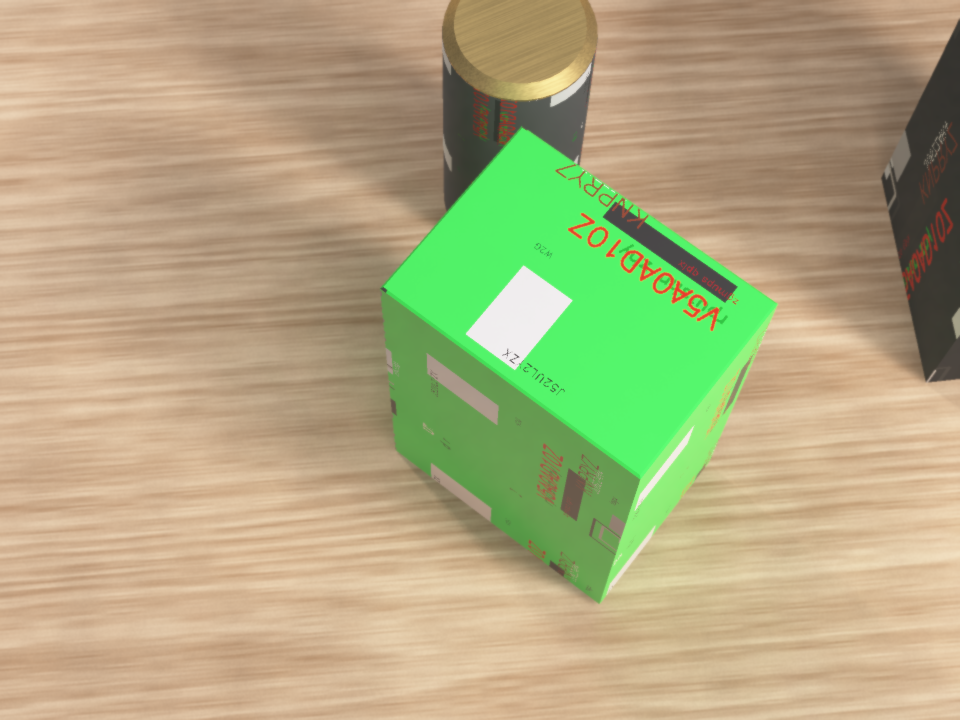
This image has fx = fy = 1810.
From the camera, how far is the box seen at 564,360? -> 54.0 cm
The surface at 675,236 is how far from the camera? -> 55.5 cm
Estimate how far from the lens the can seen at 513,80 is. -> 60.3 cm
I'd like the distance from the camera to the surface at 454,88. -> 62.2 cm
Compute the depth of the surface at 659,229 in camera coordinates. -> 55.6 cm
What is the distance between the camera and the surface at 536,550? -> 67.5 cm
